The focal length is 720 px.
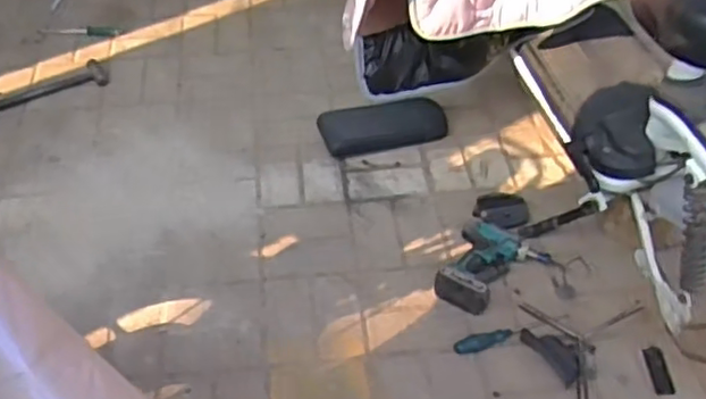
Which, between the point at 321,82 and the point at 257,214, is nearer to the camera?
the point at 257,214

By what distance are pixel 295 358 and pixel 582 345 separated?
0.525 meters

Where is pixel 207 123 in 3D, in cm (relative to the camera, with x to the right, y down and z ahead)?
(-35.9, -18.7, 176.6)

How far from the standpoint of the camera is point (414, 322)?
4.497ft

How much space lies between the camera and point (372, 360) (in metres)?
1.330

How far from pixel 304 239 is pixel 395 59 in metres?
0.424

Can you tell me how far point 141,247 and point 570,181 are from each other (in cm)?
93.0

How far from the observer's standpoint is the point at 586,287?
1.398 m

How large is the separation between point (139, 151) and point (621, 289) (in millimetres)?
1107

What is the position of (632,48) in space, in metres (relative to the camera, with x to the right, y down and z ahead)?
(0.560, -0.302, 1.456)

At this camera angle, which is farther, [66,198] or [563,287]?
[66,198]

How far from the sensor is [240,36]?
6.509 ft

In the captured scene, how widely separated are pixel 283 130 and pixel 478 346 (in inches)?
28.43

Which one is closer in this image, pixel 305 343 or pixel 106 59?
pixel 305 343

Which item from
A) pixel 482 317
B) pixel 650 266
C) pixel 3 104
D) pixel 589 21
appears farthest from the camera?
pixel 3 104

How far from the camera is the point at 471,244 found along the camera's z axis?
1.470 metres

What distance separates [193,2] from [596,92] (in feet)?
4.045

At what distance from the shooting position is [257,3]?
208.3 centimetres

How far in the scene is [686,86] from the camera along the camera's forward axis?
1138 millimetres

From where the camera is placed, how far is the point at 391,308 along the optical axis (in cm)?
139.4

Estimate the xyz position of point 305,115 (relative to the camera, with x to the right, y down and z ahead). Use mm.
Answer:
(-115, -206, 1762)

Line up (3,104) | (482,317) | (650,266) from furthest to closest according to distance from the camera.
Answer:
1. (3,104)
2. (482,317)
3. (650,266)

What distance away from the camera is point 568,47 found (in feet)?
4.934
